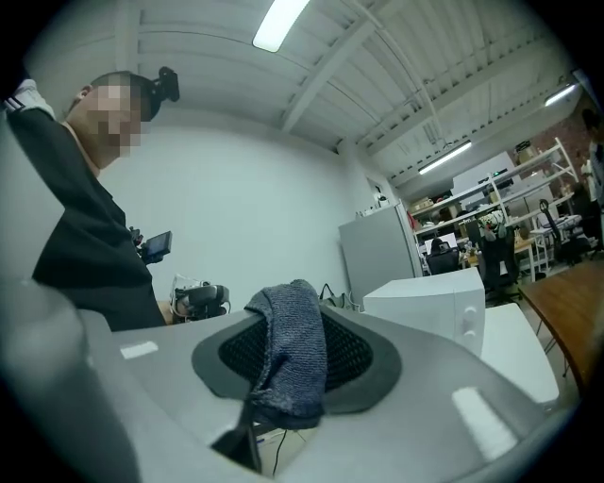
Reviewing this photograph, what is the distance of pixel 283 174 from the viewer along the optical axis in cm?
122.3

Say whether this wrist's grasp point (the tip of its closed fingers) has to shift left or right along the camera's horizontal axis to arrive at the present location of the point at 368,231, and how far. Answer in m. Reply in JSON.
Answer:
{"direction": "right", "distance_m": 0.509}

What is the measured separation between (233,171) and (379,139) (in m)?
2.18

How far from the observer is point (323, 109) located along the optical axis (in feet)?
4.33

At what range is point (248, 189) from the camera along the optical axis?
1011mm

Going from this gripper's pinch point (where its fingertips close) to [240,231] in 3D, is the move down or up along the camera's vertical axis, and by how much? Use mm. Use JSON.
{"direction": "up", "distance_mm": 99}

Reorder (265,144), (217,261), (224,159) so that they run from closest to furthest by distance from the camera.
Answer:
(217,261) < (224,159) < (265,144)

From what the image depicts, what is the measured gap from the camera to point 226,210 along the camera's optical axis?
2.913 ft

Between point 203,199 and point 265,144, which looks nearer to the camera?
point 203,199

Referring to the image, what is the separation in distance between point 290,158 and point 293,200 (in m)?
0.50

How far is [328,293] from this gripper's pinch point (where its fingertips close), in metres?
1.10

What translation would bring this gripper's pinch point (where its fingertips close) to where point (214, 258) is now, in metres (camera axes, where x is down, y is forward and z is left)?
(0.070, 0.669, 0.523)

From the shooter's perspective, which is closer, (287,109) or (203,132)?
(203,132)

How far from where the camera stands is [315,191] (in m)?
1.37

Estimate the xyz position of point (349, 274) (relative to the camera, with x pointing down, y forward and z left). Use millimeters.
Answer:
(296, 1135, -388)

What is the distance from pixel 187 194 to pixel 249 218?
45.6 centimetres

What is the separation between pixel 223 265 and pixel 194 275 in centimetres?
17.7

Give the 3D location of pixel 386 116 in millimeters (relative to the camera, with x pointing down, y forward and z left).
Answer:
(-1648, 1408, -1126)

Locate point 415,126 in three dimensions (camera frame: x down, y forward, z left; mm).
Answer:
(-1545, 1354, -1558)

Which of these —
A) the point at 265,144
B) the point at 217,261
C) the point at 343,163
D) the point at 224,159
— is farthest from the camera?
the point at 343,163

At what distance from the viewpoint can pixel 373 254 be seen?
100.2 cm

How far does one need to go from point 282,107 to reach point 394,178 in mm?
2935

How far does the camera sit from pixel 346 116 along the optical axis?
1.43 metres

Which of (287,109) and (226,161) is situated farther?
(287,109)

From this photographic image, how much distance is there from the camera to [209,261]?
0.76m

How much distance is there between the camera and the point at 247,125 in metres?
1.18

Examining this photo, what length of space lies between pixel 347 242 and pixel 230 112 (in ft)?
5.88
